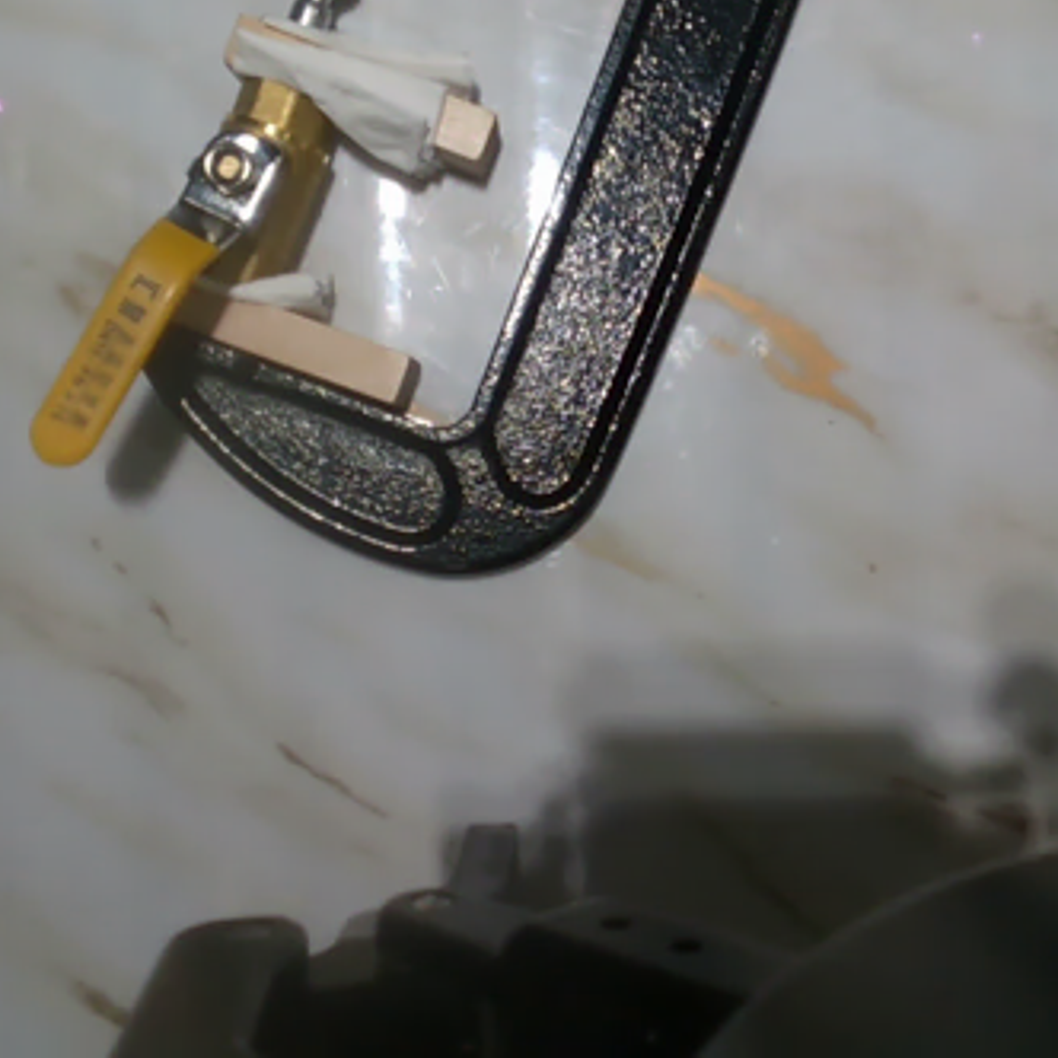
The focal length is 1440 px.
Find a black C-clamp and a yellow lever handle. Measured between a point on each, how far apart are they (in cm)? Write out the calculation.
Black C-clamp: at (457, 498), depth: about 41.5 cm
Yellow lever handle: at (173, 256), depth: about 36.5 cm
Gap in the image plane: about 9.1 cm
Depth gap = 41.5 - 36.5 = 5.0 cm
Straight-line distance = sqrt(gap in the image plane^2 + depth gap^2) = sqrt(9.1^2 + 5.0^2) = 10.4 cm
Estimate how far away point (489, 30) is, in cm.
42.4
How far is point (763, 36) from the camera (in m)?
0.412
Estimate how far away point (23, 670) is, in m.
0.430
